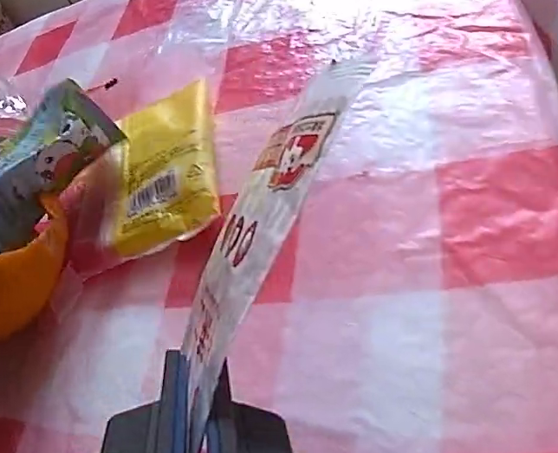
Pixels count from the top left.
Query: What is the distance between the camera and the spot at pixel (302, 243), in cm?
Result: 20.7 cm.
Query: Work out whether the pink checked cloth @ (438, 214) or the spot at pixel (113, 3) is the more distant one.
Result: It's the spot at pixel (113, 3).
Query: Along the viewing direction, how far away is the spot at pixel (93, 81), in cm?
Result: 34.6 cm or so.
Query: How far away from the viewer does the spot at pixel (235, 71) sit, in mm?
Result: 293 mm or so.
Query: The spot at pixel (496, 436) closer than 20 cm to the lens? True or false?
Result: true
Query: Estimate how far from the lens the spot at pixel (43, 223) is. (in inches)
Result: The camera is 8.6 in from the spot at pixel (43, 223).
